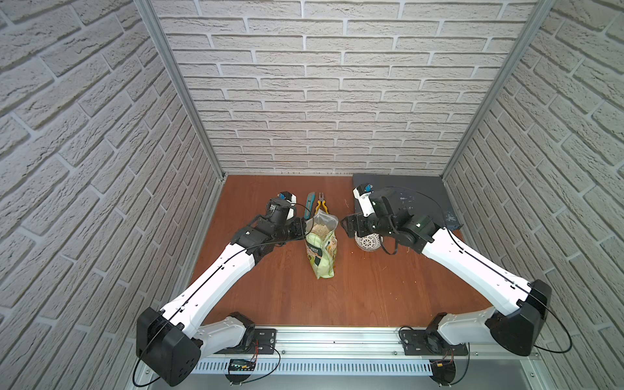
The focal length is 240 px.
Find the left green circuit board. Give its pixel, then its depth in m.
(234, 365), 0.738 m
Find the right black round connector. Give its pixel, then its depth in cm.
(444, 373), 71.6 cm
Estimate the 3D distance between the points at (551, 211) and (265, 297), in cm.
94.0
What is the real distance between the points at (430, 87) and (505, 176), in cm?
43.4
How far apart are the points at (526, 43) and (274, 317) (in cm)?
123.8
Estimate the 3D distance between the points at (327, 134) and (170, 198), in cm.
68.9
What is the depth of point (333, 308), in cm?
82.5
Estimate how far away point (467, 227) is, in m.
1.082
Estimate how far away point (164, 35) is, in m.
0.778
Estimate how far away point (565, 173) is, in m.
0.648
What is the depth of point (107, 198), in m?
0.600
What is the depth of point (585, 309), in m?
0.602
